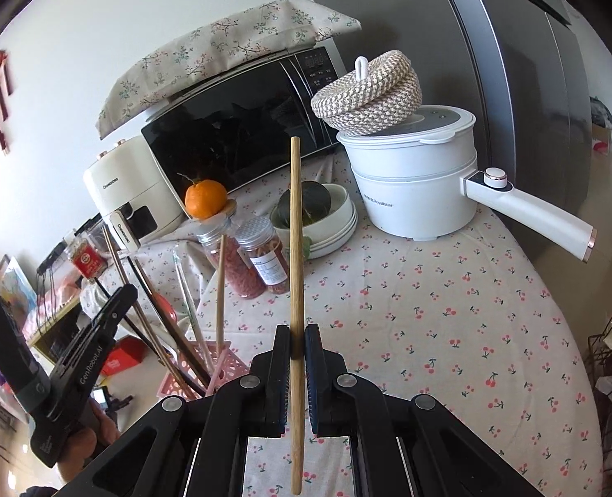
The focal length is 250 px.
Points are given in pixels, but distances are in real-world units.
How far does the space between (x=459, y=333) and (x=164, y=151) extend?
2.008 ft

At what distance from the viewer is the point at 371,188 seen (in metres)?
0.375

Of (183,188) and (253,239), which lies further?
(183,188)

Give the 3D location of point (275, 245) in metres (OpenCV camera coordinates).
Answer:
(-0.045, -0.004, 0.373)

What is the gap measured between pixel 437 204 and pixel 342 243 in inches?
6.84

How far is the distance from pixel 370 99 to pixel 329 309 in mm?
288

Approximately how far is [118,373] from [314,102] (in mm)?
1258

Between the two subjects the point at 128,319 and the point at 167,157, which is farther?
the point at 167,157

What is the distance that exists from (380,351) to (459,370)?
0.322 feet

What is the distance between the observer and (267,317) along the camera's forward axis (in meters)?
0.379

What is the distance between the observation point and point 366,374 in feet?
0.832

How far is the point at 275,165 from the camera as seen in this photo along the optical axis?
55.9 cm

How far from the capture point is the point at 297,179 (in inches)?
6.91

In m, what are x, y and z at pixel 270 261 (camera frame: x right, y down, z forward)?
(-0.053, 0.019, 0.372)

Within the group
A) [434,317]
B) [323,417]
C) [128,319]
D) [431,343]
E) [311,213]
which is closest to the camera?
[323,417]

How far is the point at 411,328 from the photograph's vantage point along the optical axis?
0.279 m

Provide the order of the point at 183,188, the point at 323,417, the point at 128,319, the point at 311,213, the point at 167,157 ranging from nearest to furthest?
the point at 323,417
the point at 128,319
the point at 311,213
the point at 167,157
the point at 183,188

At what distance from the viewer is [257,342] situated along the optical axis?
0.345 metres

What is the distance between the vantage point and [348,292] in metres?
0.362

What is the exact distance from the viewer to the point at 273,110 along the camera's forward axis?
1.616ft

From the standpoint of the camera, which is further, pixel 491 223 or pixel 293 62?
pixel 293 62

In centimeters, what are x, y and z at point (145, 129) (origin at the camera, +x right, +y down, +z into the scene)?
(-33.7, -26.1, 41.7)

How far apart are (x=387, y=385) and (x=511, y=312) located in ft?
0.594
